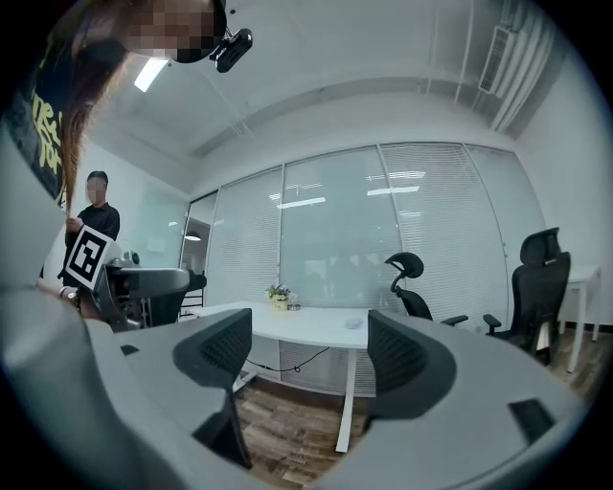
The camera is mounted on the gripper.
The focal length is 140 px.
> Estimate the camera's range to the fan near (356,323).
roughly 64.0 centimeters
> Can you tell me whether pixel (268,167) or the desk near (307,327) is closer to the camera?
the desk near (307,327)
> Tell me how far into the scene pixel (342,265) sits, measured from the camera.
roughly 116.7 centimeters
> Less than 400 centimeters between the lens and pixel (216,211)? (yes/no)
yes
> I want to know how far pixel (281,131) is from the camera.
roughly 180.2 centimeters
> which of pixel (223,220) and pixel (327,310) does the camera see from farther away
pixel (223,220)
